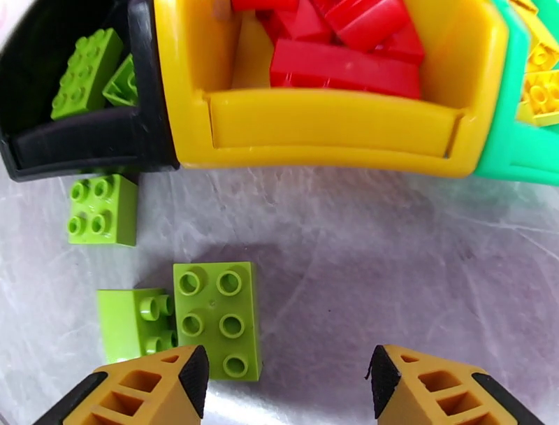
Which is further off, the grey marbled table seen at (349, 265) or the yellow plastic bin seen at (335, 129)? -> grey marbled table
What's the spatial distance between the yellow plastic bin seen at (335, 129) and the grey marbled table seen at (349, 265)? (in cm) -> 6.1
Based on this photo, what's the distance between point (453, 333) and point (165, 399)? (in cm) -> 13.0
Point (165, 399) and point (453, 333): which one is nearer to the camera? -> point (165, 399)
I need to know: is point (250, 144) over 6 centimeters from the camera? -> yes
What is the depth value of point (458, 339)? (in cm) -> 11.9
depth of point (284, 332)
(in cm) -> 12.2
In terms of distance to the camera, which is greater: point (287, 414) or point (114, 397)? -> point (287, 414)
